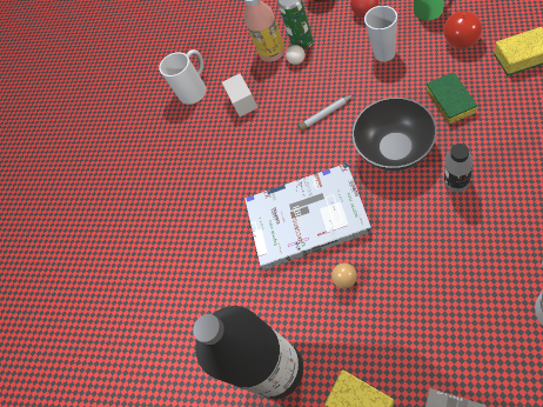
Tell me by how much the marker @ x=323, y=113 is farther from the camera than the point at x=340, y=405.
A) 27 cm
B) 51 cm

A

Please determine how far apart the point at x=79, y=29 and the marker @ x=323, y=113 are.
A) 74 cm
B) 155 cm
C) 35 cm

A

Tell me the distance between the camera and the point at x=281, y=262.
A) 180 cm
B) 662 cm
C) 94 cm
D) 345 cm

C

Give the depth of the point at x=79, y=29 relative to the camera.
A) 63 cm
B) 137 cm

B

